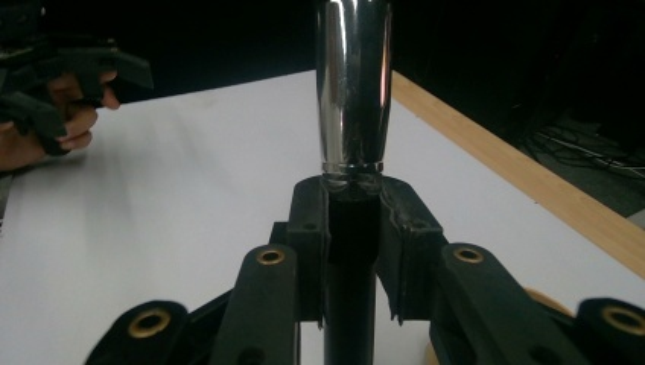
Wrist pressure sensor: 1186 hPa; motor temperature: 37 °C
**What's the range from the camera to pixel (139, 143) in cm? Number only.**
40.7

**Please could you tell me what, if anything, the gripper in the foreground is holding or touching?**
It is holding an upright object with a shiny silver upper part and a dark, slender lower part.

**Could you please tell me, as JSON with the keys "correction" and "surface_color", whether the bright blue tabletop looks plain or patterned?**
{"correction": "The tabletop is not bright blue; it is a plain white or pale grey.", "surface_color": "white or pale grey"}

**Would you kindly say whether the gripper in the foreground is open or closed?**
Mostly closed

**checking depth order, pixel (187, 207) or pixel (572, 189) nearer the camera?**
pixel (187, 207)

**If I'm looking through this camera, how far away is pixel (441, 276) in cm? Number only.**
6.8

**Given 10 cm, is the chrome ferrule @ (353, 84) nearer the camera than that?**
yes

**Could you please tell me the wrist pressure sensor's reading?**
1186 hPa

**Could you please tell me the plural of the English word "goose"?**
Geese

